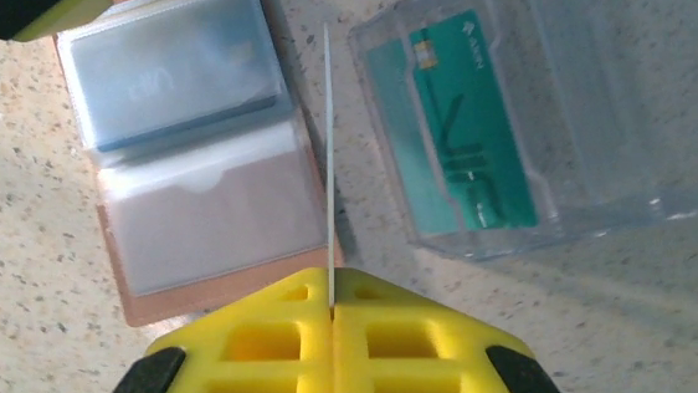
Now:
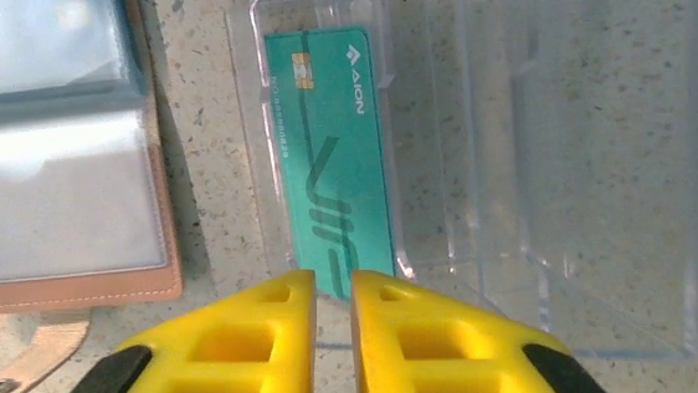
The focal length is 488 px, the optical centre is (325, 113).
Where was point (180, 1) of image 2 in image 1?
[312, 36]
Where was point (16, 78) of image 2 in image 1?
[201, 107]
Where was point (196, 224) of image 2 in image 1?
[343, 211]
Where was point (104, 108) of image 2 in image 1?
[268, 120]
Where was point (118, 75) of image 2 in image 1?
[279, 90]
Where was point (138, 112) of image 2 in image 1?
[292, 121]
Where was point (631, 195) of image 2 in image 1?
[684, 127]
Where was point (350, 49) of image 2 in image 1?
[466, 24]
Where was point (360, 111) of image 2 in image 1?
[480, 66]
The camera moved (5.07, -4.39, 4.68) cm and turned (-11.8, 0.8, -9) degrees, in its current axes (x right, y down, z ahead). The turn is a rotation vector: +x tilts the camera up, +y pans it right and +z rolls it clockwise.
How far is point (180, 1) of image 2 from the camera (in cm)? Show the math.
Match in image 1: (312, 36)
Lens distortion: small
Without the rotation = (312, 36) rotated by (11.8, -0.8, 9) degrees = (325, -73)
Disparity in x = 325 − 180 = 145 px
Pixels from centre = 325 − 325 = 0 px
Depth = (focal length × move right − pixels from centre × move ahead) / disparity = (488 × 5.07 − 0 × 4.68) / 145 = (2474.16 − 0) / 145 = 2474.16 / 145 = 17.1 cm
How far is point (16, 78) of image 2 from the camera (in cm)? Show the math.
Match in image 1: (201, 107)
Lens distortion: small
Without the rotation = (201, 107) rotated by (11.8, -0.8, 9) degrees = (201, -16)
Disparity in x = 201 − 16 = 185 px
Pixels from centre = 201 − 325 = -124 px
Depth = (focal length × move right − pixels from centre × move ahead) / disparity = (488 × 5.07 − (-124) × 4.68) / 185 = (2474.16 − (-580.32)) / 185 = 3054.48 / 185 = 16.5 cm
